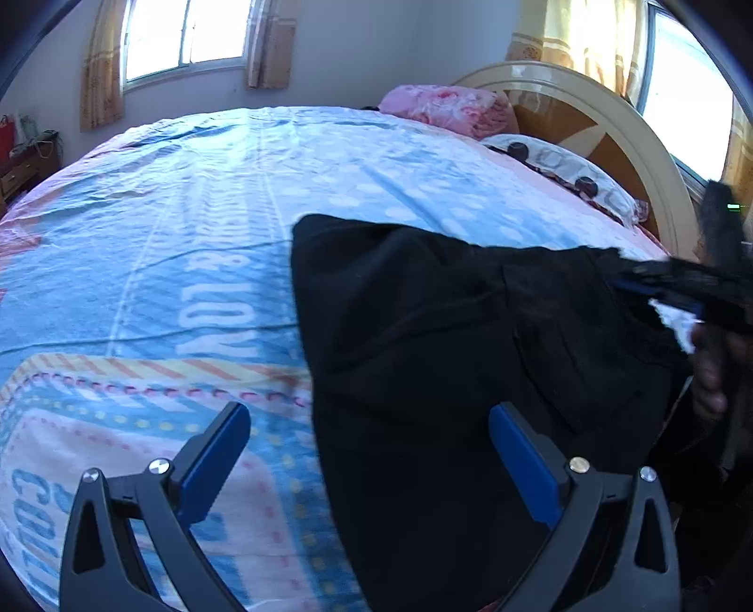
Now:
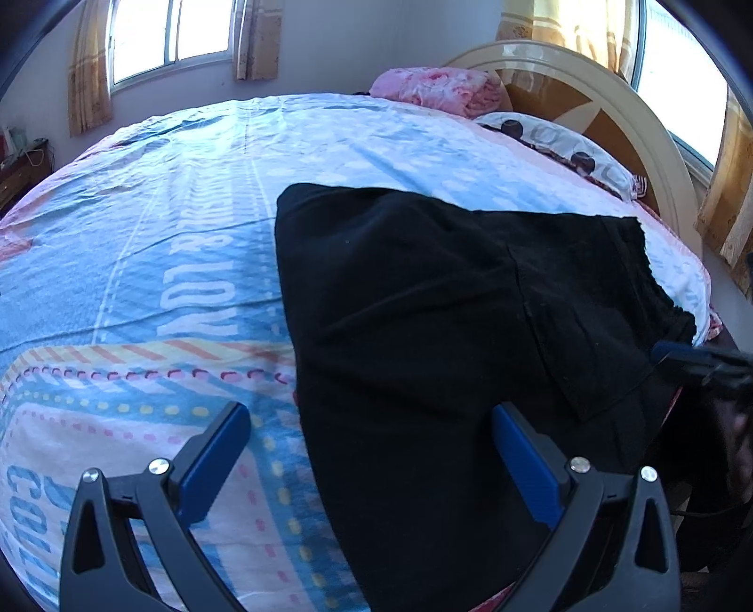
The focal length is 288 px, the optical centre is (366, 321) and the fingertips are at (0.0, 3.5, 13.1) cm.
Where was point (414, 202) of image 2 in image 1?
[419, 238]
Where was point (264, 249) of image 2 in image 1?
[281, 273]
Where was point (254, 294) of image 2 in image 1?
[272, 318]
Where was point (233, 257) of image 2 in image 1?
[250, 279]
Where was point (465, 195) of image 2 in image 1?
[472, 224]
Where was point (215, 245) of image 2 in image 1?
[232, 265]
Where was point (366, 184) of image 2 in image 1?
[377, 213]
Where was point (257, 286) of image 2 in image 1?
[275, 311]
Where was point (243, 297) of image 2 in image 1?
[261, 320]
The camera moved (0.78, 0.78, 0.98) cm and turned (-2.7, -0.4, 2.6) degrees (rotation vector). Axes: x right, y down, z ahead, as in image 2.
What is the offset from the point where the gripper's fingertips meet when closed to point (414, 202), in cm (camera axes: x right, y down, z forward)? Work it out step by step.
Same point in image 1: (419, 238)
Lens distortion: too large to triangulate
Estimated depth ≈ 13.6 cm
Right of the camera ≈ 2.5 cm
Down from the camera ≈ -6.1 cm
From the fingertips = (right, down, depth) - fingertips = (2.5, -6.1, 13.6) - (0.0, 3.5, 13.1) = (2.5, -9.6, 0.5) cm
Between the fingers? no
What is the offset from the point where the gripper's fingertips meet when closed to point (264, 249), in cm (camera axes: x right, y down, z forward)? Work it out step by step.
Same point in image 1: (281, 273)
Lens distortion: too large to triangulate
Estimated depth ≈ 16.6 cm
Right of the camera ≈ -6.3 cm
Down from the camera ≈ -4.5 cm
From the fingertips = (right, down, depth) - fingertips = (-6.3, -4.5, 16.6) - (0.0, 3.5, 13.1) = (-6.3, -8.0, 3.5) cm
Between the fingers? no
